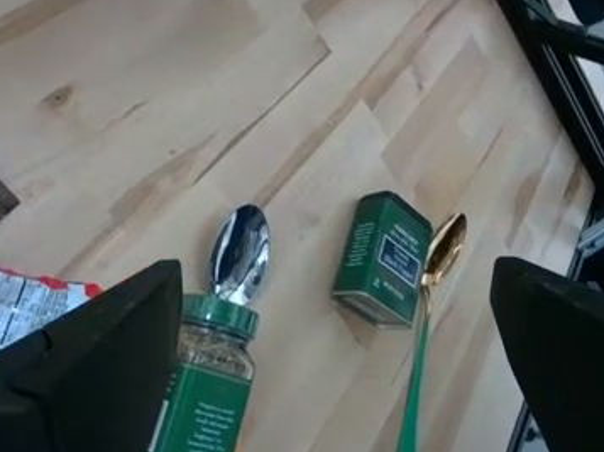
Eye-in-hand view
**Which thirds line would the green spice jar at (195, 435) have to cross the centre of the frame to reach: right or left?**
right

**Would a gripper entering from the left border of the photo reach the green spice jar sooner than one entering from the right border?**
yes

